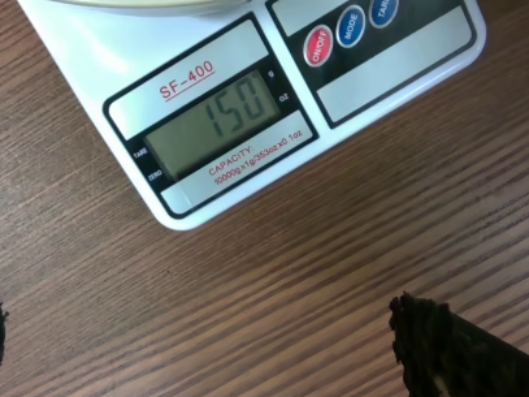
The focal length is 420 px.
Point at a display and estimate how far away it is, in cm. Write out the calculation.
Location: (203, 132)
Opposite edges: (158, 160), (267, 92)
Apparent size = sqrt((267 - 158)^2 + (160 - 92)^2) = 128 px
Actual size: about 5.0 cm
Depth = focal length * actual size / apparent size = 420 * 5.0 / 128 = 16.4 cm
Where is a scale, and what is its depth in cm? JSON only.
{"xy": [224, 94], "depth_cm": 16.3}
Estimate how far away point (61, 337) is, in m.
0.194
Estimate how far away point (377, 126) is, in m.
0.185
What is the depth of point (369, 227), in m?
0.189
